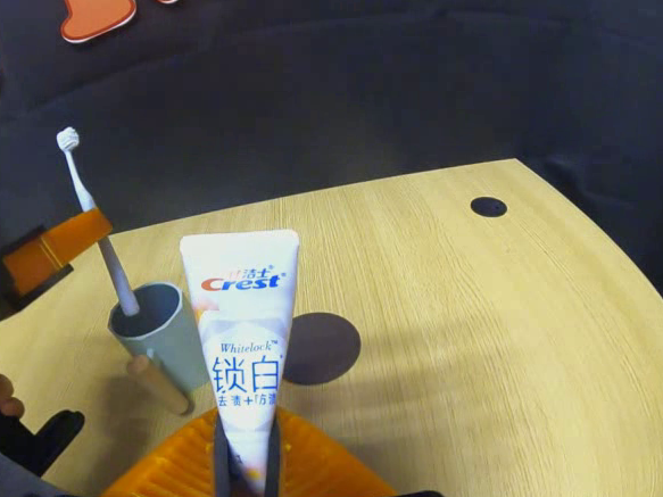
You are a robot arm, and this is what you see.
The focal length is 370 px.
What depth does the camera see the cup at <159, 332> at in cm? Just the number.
25.1
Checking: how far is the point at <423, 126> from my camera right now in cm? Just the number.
51.5
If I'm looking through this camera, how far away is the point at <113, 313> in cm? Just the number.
27.2
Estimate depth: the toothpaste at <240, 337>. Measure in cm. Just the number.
11.0
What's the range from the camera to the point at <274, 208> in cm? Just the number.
58.3
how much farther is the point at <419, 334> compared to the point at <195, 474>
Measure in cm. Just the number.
24.0
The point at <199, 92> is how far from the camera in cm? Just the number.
43.9
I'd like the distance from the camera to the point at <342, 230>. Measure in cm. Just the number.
49.5
